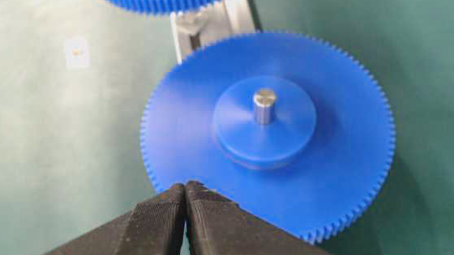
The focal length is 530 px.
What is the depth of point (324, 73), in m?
0.33
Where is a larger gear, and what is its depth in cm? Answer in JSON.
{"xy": [310, 172], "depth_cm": 30.0}
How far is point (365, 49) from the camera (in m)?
0.40
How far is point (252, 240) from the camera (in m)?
0.10
